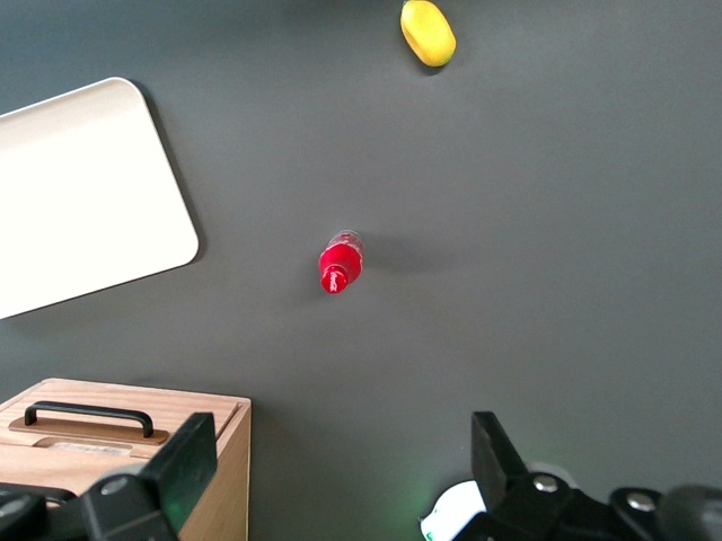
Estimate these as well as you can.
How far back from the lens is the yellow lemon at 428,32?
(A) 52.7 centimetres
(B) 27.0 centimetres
(A)
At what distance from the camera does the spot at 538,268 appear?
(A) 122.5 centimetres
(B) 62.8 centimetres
(B)
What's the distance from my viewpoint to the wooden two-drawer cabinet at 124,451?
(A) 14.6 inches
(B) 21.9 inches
(B)
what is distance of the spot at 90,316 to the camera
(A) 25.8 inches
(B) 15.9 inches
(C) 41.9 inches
(A)
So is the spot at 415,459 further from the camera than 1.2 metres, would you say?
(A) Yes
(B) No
(B)
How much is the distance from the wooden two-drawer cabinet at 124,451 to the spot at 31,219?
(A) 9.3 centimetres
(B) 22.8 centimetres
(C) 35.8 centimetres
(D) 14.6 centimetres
(C)
